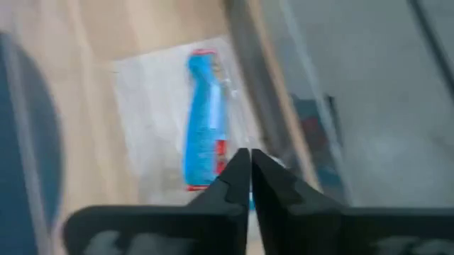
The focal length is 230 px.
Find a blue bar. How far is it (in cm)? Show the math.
Position in the image: (202, 138)
Endpoints: (188, 119), (224, 121)
Apparent span = √((224 - 188)² + (121 - 119)²) = 36 px
Actual span ≈ 3.2 cm
Distance from the camera = focal length · actual span / apparent span = 230 · 3.2 / 36 = 20.4 cm
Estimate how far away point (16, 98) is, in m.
0.21
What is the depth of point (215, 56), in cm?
20.3
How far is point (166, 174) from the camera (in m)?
0.21
